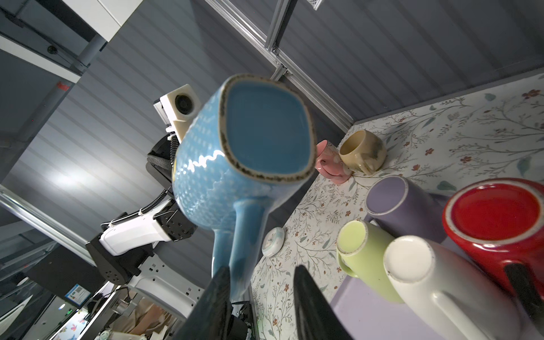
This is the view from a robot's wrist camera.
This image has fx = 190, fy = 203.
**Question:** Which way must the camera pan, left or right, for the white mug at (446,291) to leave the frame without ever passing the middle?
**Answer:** Left.

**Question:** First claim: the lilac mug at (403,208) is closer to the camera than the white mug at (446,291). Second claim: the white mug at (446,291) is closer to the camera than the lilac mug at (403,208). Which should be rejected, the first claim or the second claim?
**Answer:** The first claim.

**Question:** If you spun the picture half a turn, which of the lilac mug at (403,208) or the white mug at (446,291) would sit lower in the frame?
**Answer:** The lilac mug.

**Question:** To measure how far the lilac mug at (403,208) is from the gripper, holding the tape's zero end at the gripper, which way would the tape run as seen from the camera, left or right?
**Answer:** Right.

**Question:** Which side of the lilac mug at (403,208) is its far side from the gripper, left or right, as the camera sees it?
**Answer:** Right.

